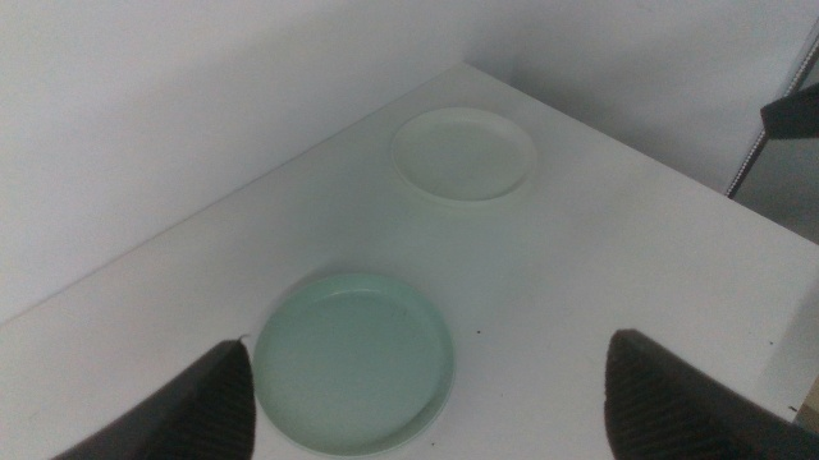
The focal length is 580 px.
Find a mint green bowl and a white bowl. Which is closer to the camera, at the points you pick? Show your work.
Mint green bowl: pixel (352, 362), depth ≈ 57.1 cm
White bowl: pixel (462, 152), depth ≈ 77.3 cm
Compare the depths: 57.1 < 77.3
Answer: mint green bowl
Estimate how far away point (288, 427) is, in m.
0.519
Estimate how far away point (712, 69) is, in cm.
79.1
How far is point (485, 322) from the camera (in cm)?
59.6
